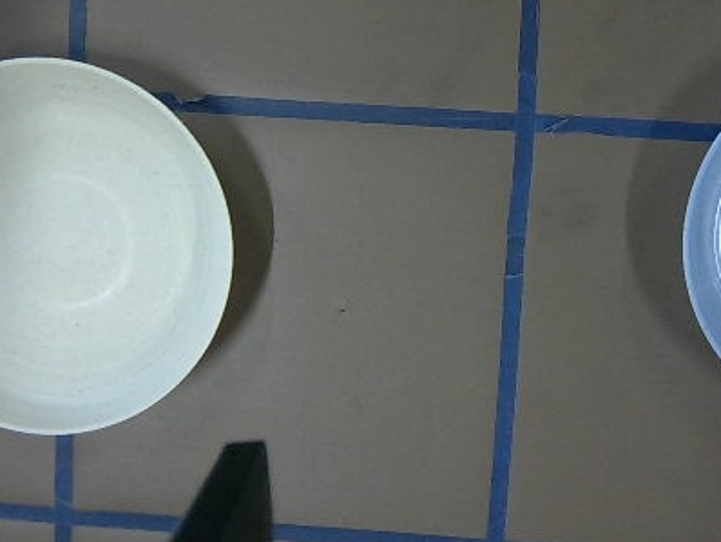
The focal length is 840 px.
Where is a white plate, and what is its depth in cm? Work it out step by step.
Pixel: (53, 241)
Edges: (53, 60), (53, 432)
Size in pixels = 432 - 60 = 372 px
Actual size: about 19.9 cm
Distance = focal length * actual size / size in pixels = 840 * 19.9 / 372 = 44.9 cm
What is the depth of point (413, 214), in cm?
46.3
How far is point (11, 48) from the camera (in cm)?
46.4
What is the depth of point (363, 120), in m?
0.460
